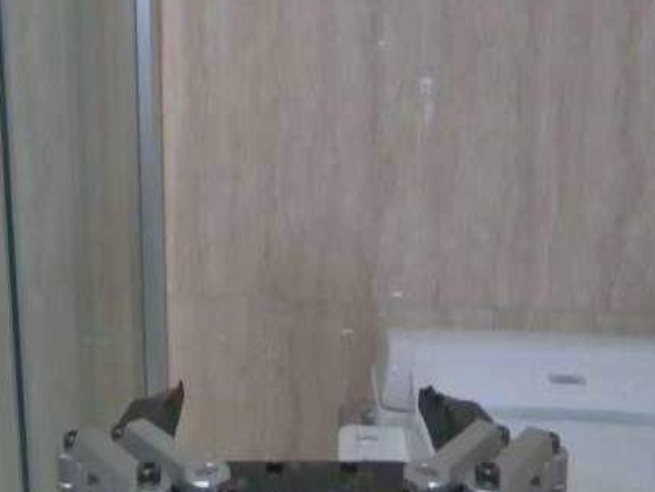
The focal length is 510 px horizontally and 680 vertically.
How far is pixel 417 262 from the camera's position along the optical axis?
87.8 centimetres

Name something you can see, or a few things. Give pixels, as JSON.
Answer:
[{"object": "glass shower screen", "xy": [14, 176]}]

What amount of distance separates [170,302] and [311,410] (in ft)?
0.961

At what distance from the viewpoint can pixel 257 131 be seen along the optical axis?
2.777ft

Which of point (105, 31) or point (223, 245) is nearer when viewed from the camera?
point (105, 31)

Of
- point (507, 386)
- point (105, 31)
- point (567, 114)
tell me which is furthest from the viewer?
point (567, 114)

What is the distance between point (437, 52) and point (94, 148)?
558 mm

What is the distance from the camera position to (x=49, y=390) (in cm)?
57.7

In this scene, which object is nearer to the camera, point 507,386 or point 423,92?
point 507,386

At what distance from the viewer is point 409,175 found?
857 mm

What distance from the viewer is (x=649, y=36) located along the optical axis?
831 mm

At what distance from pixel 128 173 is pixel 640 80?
83.3 centimetres

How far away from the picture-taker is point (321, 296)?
885 millimetres

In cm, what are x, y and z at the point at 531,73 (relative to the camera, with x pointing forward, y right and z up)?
(83.5, 32.3, 20.7)

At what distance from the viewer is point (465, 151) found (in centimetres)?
85.2

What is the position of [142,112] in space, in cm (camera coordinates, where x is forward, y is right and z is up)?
(80.6, -30.5, 16.4)

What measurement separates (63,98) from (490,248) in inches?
27.97

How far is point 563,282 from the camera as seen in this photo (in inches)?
34.84
